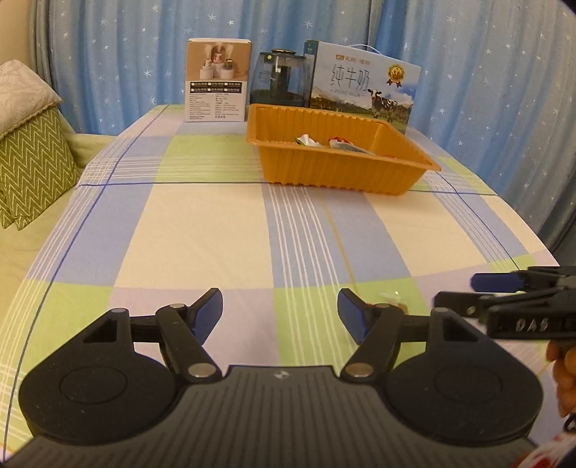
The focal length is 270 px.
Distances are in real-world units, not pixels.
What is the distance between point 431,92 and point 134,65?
1083 mm

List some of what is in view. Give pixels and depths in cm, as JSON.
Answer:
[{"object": "checked tablecloth", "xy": [216, 230], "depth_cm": 27.8}, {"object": "orange tray", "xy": [335, 169], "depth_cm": 33.3}]

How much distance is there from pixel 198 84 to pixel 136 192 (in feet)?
0.99

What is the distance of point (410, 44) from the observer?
0.59 metres

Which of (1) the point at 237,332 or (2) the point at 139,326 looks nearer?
(2) the point at 139,326

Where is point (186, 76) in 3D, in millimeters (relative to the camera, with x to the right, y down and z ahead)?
(-194, -310, 464)

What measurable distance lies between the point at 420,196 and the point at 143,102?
99.7 cm

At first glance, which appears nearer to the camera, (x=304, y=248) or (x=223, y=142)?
(x=304, y=248)

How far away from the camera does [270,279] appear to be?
23.7 centimetres

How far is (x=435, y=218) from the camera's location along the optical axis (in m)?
0.35

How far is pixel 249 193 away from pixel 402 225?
0.666 ft

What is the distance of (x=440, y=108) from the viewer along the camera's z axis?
0.72 metres

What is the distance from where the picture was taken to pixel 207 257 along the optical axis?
0.25 metres

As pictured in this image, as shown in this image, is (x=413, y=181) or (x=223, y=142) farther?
(x=223, y=142)

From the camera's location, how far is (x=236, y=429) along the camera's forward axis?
0.136 feet

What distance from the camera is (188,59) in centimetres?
44.2

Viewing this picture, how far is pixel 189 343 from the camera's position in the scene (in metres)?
0.07

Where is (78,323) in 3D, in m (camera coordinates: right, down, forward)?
(-0.169, 0.080, 0.166)
